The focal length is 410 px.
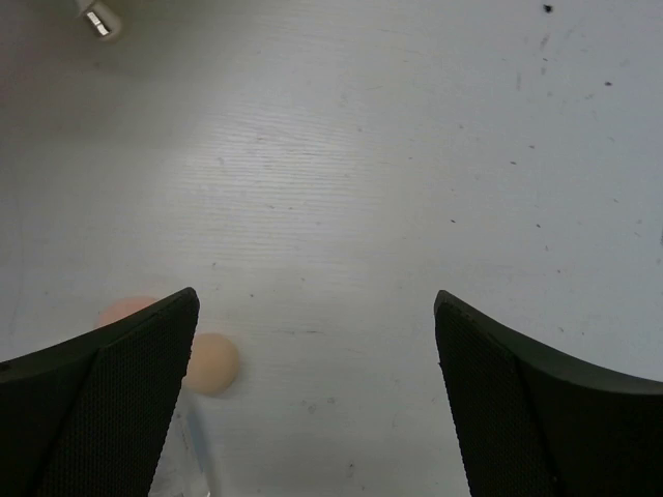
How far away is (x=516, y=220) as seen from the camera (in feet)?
1.060

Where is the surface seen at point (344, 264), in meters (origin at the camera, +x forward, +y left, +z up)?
(0.306, -0.010, -0.007)

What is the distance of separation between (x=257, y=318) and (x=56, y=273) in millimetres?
144

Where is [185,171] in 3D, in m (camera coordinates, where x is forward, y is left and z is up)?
(0.297, 0.107, 0.061)

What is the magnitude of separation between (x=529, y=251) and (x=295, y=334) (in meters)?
0.196

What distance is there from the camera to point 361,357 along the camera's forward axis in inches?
11.91

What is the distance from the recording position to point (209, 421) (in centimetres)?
28.8

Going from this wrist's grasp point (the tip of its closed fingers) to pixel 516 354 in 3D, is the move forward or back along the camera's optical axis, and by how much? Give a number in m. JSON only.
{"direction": "back", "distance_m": 0.061}

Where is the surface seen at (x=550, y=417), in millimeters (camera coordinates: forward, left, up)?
(70, -38, -29)

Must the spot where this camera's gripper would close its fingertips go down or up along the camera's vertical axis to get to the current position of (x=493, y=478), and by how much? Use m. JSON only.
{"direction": "down", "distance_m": 0.036}

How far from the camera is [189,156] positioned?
29.8 centimetres

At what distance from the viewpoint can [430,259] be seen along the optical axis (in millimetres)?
313

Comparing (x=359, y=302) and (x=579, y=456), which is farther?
(x=359, y=302)

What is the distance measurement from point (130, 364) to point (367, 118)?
265 millimetres

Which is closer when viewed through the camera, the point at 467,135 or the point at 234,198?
the point at 234,198

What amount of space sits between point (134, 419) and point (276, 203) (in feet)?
0.710

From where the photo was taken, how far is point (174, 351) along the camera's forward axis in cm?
12.8

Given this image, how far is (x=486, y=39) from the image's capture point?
1.086ft

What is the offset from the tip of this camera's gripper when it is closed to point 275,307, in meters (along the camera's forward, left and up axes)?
(0.149, 0.035, -0.022)

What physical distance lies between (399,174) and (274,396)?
19.1cm

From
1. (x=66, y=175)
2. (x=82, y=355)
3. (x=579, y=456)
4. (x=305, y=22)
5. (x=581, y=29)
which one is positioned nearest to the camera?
(x=579, y=456)

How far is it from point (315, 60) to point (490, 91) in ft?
0.472

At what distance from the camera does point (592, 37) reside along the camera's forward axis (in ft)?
1.122

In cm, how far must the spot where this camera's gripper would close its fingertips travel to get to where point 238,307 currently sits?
16.0

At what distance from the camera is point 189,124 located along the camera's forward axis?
30.0 centimetres

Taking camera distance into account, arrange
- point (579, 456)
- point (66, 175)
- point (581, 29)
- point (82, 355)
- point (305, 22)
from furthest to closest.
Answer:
point (581, 29) → point (305, 22) → point (66, 175) → point (82, 355) → point (579, 456)
